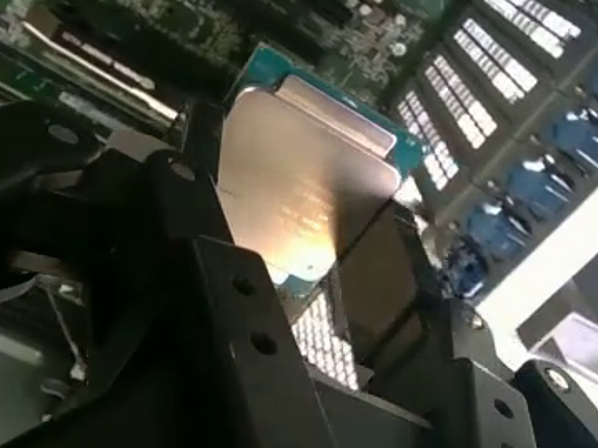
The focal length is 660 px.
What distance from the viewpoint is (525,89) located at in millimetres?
230

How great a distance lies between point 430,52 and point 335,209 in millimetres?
188

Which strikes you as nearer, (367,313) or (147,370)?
(147,370)

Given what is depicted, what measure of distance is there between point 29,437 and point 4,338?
14.48 inches

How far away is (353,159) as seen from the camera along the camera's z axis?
14.4 cm

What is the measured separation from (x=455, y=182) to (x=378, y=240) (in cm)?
10.2

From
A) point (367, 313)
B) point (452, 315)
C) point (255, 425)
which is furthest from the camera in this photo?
point (367, 313)

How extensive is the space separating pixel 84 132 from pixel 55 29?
0.145 metres

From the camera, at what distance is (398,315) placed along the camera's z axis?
0.129 meters

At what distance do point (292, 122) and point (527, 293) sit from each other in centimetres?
10.5

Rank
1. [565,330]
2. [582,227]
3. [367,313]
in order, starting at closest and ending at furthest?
[367,313], [582,227], [565,330]

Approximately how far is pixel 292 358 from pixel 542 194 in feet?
0.527

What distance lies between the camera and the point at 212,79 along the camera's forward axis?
316 millimetres

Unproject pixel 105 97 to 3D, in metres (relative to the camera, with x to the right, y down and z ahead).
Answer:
(-0.094, -0.062, 0.316)

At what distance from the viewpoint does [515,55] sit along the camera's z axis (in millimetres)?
246

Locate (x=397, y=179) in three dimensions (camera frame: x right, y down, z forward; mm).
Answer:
(22, -10, 148)

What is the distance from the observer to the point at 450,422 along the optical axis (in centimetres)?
9.1

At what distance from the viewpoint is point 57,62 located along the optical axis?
306 millimetres

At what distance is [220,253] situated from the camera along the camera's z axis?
89 mm

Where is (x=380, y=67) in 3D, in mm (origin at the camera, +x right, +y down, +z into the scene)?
(39, -76, 318)

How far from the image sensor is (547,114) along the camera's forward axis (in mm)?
217

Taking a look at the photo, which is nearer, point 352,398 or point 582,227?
point 352,398
